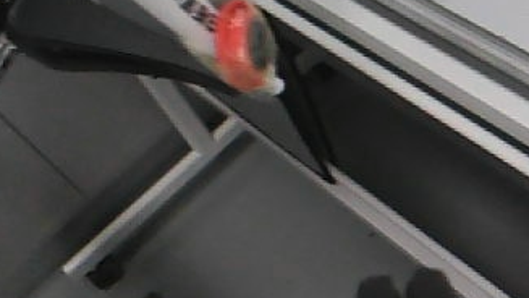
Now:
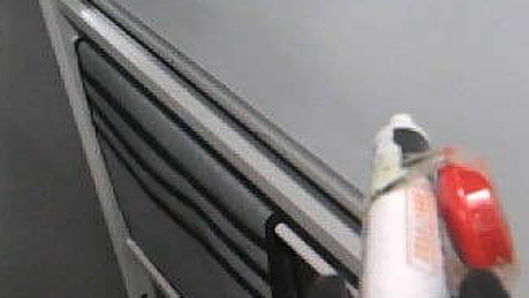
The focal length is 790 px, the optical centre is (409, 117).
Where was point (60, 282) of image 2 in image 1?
[70, 79]
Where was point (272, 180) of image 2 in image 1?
out of view
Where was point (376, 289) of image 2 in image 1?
moved
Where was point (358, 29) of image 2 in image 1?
out of view
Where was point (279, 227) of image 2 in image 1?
out of view
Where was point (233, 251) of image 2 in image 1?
hidden
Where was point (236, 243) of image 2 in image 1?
hidden
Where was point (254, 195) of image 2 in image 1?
out of view
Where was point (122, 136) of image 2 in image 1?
out of view
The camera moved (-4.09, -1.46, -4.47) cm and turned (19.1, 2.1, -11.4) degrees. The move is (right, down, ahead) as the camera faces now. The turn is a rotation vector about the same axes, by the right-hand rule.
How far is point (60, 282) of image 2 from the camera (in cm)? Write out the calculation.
In image 1: (70, 79)
Lens distortion: small
With the camera's turn undone = (70, 79) rotated by (-19.1, -2.1, 11.4) degrees = (14, 274)
Parallax in x = 14 - 60 = -46 px
Pixels from centre = 14 - 409 = -395 px
Depth = (focal length * move right - pixels from centre * move ahead) / parallax = (790 * (-4.09) - (-395) * (-4.47)) / (-46) = (-3231.1 - 1765.65) / (-46) = -4996.75 / (-46) = 108.6 cm
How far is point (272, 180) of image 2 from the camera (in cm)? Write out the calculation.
In image 1: out of view, so can't triangulate
Depth: about 57.1 cm
